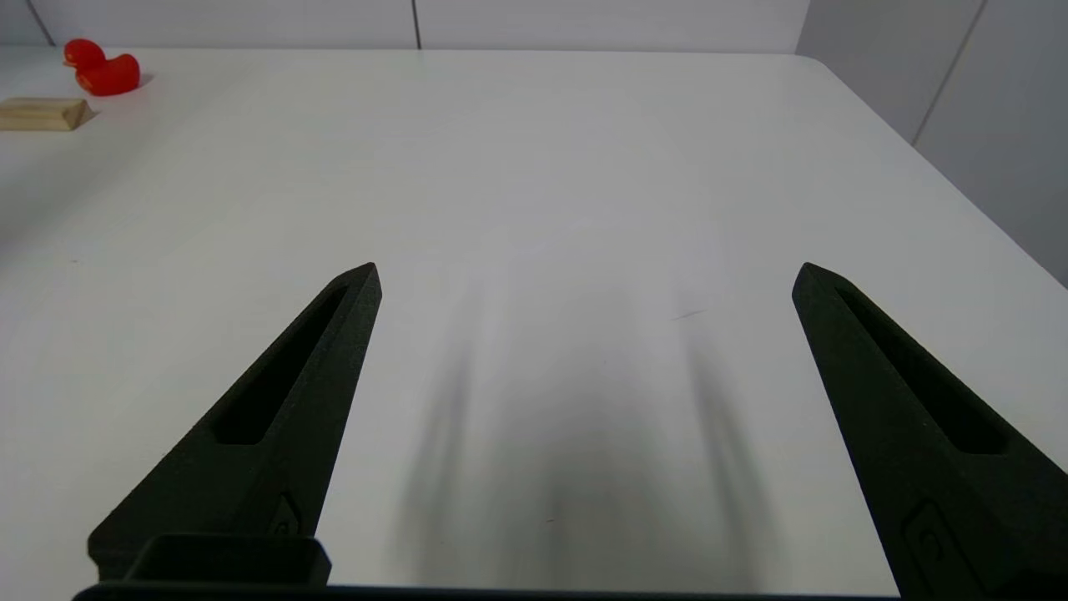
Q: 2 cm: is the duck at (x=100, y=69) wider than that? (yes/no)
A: yes
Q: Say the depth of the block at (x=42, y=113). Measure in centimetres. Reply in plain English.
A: Along the camera's viewing axis, the block at (x=42, y=113) is 40.7 cm out.
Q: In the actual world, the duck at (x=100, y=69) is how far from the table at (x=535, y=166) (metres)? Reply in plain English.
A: The distance of the duck at (x=100, y=69) from the table at (x=535, y=166) is about 0.378 m.
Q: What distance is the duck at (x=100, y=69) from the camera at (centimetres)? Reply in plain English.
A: Measured from the camera, the duck at (x=100, y=69) is 44.5 cm away.
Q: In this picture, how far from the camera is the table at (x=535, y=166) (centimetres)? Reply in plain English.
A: The z-distance from the camera to the table at (x=535, y=166) is 38.9 cm.
